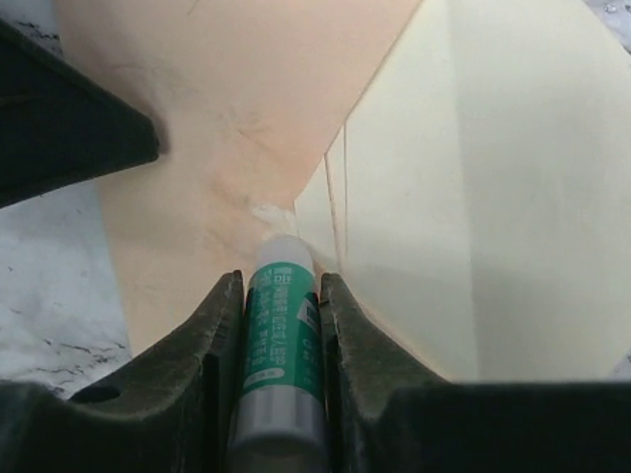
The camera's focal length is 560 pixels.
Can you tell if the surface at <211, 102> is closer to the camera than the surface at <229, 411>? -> No.
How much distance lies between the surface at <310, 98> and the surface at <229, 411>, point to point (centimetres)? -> 9.0 centimeters.
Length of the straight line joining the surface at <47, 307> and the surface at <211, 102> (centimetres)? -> 9.2 centimeters.
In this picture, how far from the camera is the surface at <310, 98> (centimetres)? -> 15.8 centimeters.
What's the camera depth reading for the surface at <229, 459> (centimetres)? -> 10.0 centimeters.
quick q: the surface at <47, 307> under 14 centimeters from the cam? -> No.
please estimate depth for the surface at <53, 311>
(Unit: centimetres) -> 19.0 centimeters.
